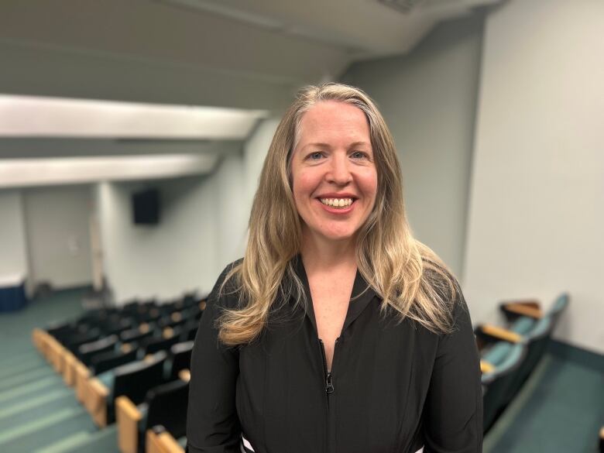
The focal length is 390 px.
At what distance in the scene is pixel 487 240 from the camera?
393cm

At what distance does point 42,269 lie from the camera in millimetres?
11953

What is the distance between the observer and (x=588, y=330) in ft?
11.0

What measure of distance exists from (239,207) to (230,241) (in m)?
0.72

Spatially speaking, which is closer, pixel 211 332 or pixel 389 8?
pixel 211 332

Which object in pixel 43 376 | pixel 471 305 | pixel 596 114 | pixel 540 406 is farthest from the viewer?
pixel 43 376

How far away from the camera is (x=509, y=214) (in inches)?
147

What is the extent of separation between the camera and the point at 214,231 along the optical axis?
783 centimetres

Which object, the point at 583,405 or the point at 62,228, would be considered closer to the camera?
the point at 583,405

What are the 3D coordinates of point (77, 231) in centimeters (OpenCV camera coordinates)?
(-714, 17, 1237)

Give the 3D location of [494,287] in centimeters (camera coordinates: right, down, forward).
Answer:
(194, 62, 393)

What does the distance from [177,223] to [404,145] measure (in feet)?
19.4

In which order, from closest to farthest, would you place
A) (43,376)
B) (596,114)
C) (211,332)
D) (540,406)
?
(211,332)
(540,406)
(596,114)
(43,376)

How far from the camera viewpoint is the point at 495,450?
2.21m

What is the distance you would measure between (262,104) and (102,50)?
89.8 inches

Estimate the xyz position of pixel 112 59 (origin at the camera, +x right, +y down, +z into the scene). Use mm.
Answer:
(-1853, -1637, 3814)

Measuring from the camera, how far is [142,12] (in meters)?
3.02

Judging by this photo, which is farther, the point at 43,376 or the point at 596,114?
the point at 43,376

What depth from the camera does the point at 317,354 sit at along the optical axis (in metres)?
0.87

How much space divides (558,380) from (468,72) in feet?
9.87

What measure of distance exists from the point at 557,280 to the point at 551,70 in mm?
1846

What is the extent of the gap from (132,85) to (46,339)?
4.54m

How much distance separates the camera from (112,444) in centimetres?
277
